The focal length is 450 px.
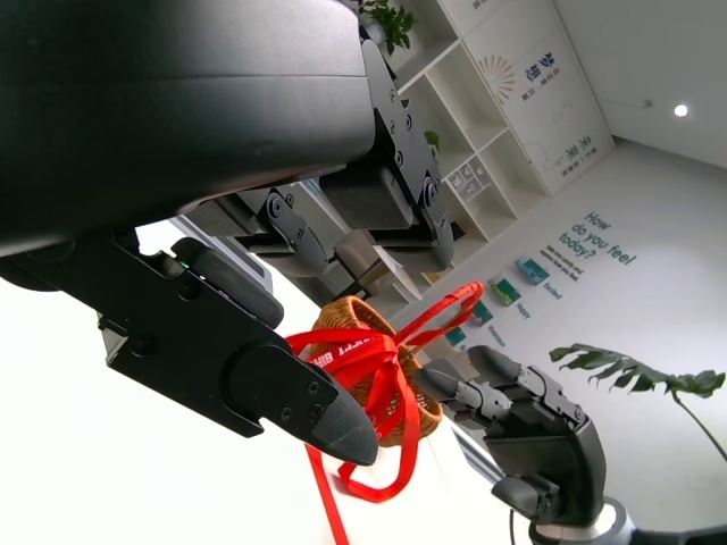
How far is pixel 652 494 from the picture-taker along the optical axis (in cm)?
224.4

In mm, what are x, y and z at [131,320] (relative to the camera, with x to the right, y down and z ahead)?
(-42, 9, 80)

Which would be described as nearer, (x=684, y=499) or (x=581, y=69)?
(x=684, y=499)

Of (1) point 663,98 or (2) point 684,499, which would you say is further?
(1) point 663,98

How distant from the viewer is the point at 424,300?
425.1 cm

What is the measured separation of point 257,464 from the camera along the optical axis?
34.1 cm

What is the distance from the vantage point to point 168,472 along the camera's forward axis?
0.268 metres

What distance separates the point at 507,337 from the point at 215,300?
3.518 metres

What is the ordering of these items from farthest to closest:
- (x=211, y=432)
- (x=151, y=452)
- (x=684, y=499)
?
1. (x=684, y=499)
2. (x=211, y=432)
3. (x=151, y=452)

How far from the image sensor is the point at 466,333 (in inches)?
145.57

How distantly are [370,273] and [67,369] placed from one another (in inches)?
117.60

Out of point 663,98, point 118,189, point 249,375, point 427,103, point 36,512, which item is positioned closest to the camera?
point 118,189

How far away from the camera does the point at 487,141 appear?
3.840 meters

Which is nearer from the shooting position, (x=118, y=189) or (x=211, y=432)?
(x=118, y=189)

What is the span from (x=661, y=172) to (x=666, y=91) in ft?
2.115

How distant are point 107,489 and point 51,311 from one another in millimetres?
122

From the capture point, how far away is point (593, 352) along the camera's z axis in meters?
1.863

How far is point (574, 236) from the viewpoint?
358.9 cm

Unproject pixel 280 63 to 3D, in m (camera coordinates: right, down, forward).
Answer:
(-0.015, -0.034, 0.073)

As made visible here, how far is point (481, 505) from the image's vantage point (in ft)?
2.358

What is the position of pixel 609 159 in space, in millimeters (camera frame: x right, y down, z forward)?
(2070, -977, 3861)

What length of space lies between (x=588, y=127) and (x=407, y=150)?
431.9 centimetres

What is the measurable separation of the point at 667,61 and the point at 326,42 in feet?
11.899
